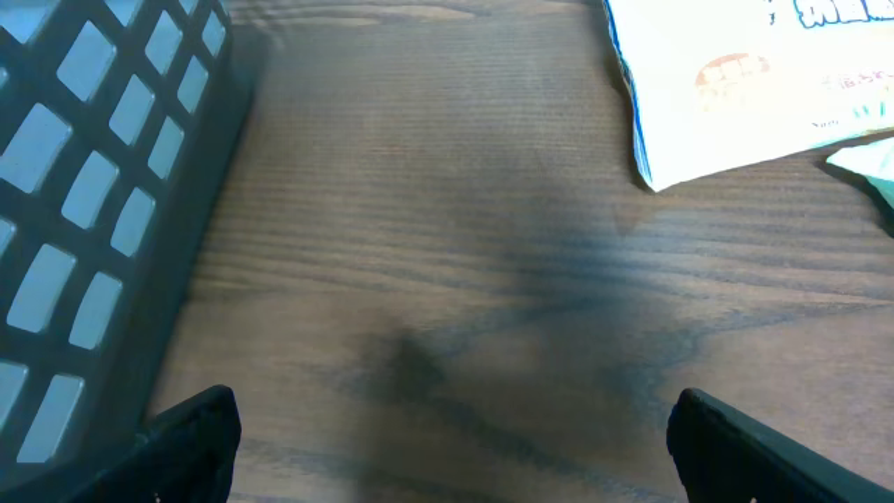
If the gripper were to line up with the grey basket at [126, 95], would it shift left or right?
Hmm, left.

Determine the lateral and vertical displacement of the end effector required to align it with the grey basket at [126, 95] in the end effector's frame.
It's 4.6 inches to the left and 2.0 inches up in the gripper's frame.

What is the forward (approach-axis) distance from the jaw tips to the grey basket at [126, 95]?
Looks like 3.9 inches.

